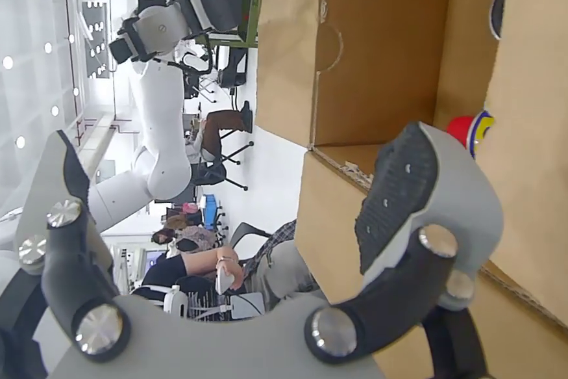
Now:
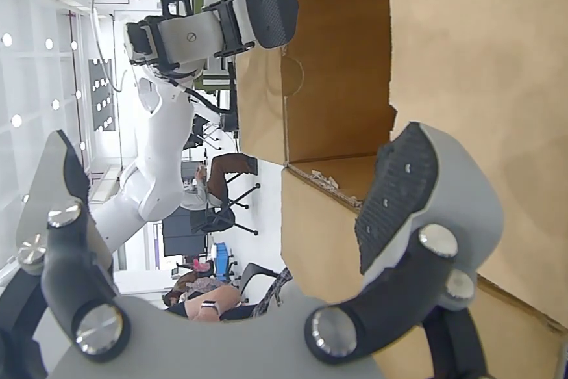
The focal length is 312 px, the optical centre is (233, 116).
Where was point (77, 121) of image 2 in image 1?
[70, 67]
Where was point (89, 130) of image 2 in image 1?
[82, 77]
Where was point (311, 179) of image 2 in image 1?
[350, 173]
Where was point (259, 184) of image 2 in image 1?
[252, 143]
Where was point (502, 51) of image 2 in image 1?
out of view
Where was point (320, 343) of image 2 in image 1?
on the gripper
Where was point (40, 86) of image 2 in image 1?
[32, 28]
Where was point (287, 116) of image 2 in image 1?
[319, 93]
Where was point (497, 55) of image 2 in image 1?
out of view
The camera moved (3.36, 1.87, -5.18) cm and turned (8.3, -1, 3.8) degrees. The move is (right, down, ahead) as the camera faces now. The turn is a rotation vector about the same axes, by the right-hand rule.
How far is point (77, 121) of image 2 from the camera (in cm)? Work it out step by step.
Match in image 1: (70, 67)
Lens distortion: small
Corrected for the turn = (70, 67) rotated by (-8.3, 1, -3.8) degrees = (77, 123)
Disparity in y = 123 - 121 = 2 px, too small to triangulate
Depth by eye: about 645.4 cm
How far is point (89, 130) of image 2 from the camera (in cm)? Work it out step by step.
Match in image 1: (82, 77)
Lens distortion: small
Corrected for the turn = (82, 77) rotated by (-8.3, 1, -3.8) degrees = (89, 132)
Disparity in y = 132 - 130 = 2 px, too small to triangulate
Depth by eye: about 635.5 cm
